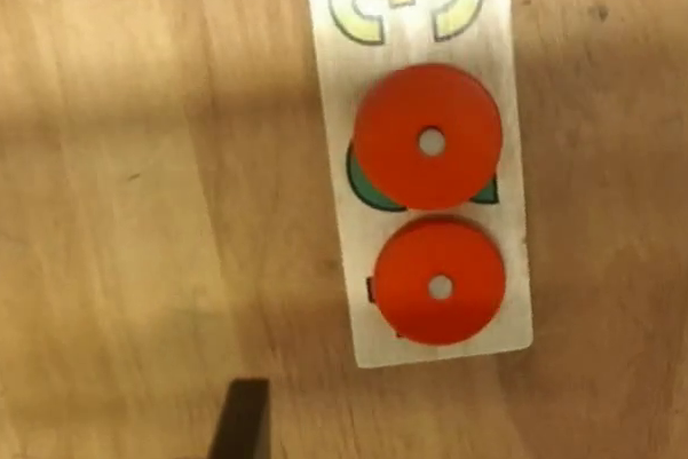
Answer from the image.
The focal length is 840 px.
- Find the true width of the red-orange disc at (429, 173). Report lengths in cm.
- I'd say 3.7 cm.
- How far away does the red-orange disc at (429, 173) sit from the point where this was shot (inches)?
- Depth: 8.4 in.
